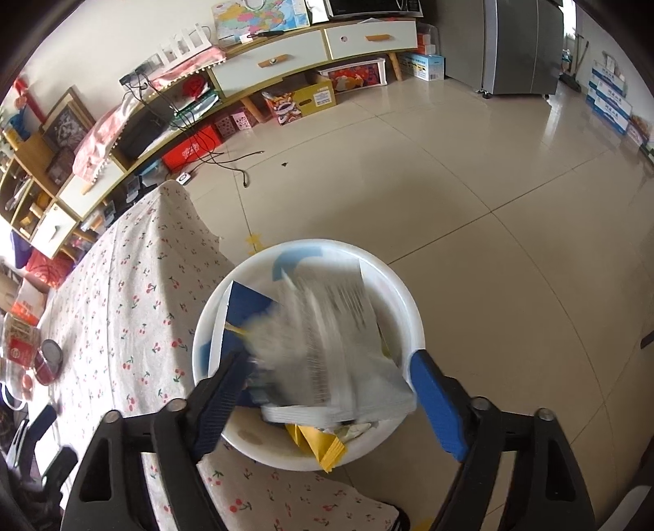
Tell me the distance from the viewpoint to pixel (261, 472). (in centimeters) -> 17.9
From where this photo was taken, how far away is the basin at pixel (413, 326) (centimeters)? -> 17.0
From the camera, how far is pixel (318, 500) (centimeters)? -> 22.2
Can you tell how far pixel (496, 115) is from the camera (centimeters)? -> 72.2
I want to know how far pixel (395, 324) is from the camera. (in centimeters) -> 19.0
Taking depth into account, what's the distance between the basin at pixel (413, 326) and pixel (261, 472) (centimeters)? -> 18.6
